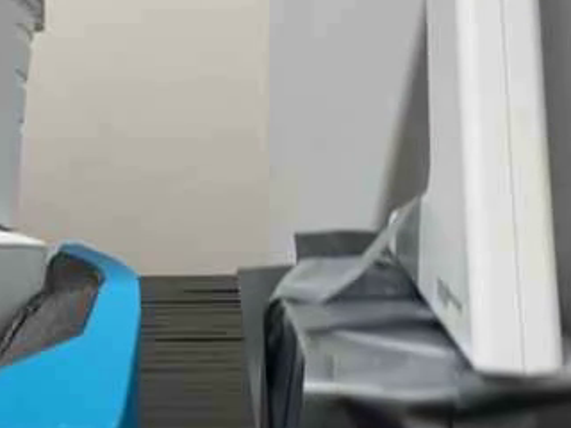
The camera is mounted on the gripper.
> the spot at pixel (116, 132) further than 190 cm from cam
Nope
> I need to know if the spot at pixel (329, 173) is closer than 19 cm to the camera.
Nope
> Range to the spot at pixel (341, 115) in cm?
38.5
